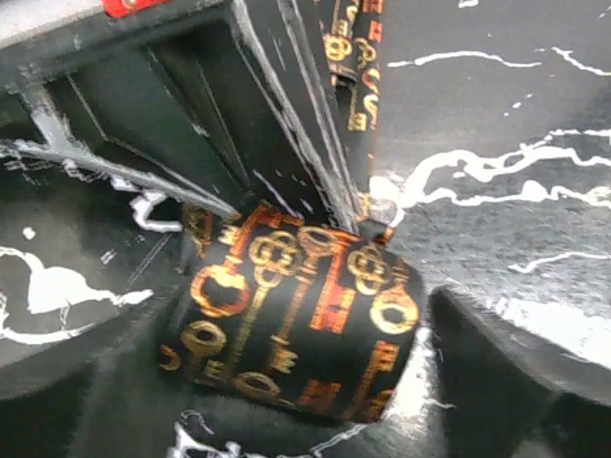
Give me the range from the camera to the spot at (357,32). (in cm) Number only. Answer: 18.1
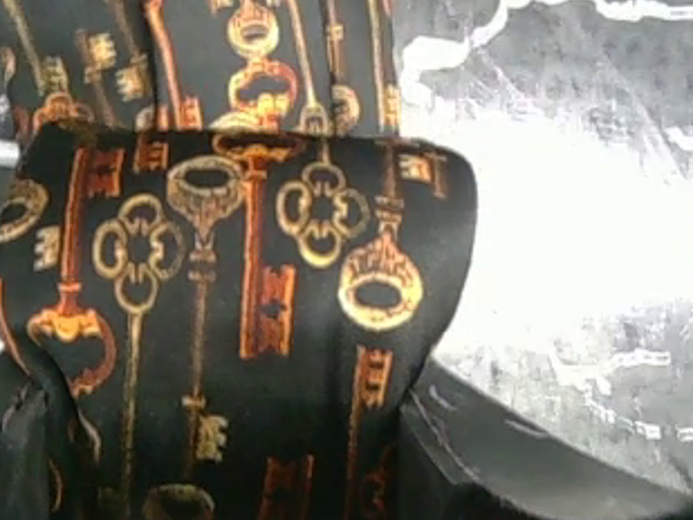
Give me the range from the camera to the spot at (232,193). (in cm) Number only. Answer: 10.0
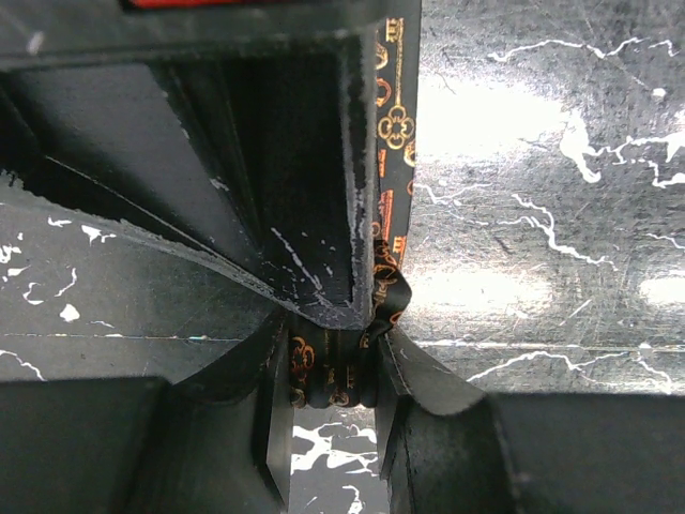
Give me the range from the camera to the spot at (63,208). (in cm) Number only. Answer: 6.8
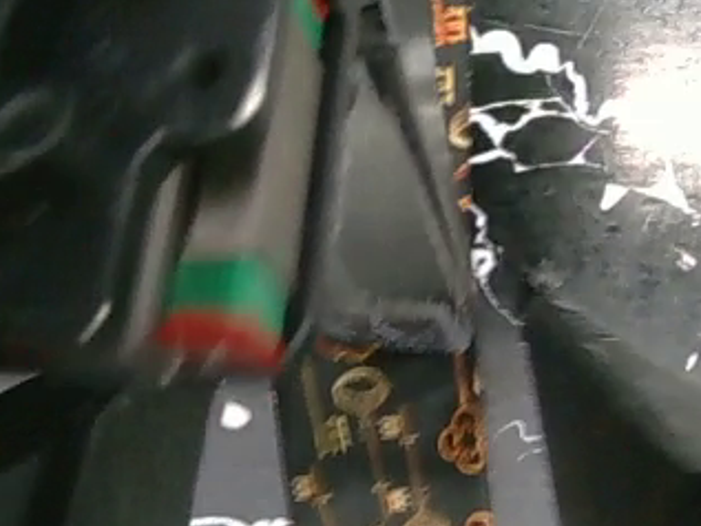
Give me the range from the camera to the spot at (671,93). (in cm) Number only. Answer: 13.4
